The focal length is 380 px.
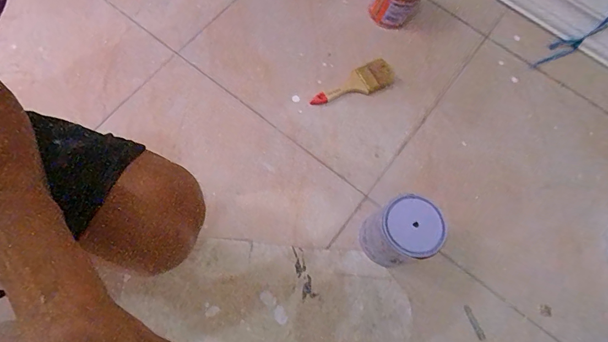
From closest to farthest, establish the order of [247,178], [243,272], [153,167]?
[153,167] → [243,272] → [247,178]

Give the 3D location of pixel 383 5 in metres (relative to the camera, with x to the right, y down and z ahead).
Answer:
(0.172, -0.369, 0.886)

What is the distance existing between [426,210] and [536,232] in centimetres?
29.9

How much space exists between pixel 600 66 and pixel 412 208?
0.616 metres

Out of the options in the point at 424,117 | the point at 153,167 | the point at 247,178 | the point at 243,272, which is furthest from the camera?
the point at 424,117

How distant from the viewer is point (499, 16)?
3.062 ft

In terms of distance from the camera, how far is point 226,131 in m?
0.757

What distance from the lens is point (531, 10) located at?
3.022 ft

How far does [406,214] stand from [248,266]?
0.934ft

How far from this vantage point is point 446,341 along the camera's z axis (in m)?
0.676

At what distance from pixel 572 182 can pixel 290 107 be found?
58.7cm

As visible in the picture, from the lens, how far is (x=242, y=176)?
0.731 metres

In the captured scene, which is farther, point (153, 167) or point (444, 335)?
point (444, 335)

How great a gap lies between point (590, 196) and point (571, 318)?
248 millimetres

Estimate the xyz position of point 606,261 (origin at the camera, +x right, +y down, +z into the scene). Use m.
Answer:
(0.533, 0.163, 0.734)

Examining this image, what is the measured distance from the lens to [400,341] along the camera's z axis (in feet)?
2.159

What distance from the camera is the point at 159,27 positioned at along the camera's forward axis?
81.5 centimetres

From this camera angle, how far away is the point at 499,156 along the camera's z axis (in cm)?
84.4

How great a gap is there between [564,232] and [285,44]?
2.209 feet

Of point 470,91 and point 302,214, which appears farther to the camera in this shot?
point 470,91

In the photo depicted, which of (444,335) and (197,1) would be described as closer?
(444,335)

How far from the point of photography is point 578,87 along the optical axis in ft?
2.954

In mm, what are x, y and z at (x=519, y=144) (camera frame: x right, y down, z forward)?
(450, -55, 860)
